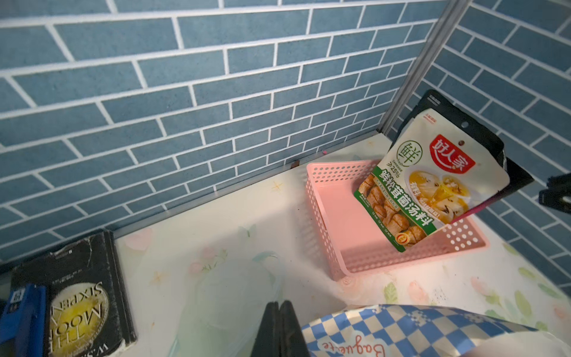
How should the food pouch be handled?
Grip it gently so the packaging doesn't get crushed or torn.

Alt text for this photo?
A tabletop by a blue brick-patterned wall, with a pink basket holding a food pouch, a black book and a checkered cloth.

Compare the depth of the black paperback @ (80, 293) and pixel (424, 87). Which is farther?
pixel (424, 87)

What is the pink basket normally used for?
Holding and organizing small items

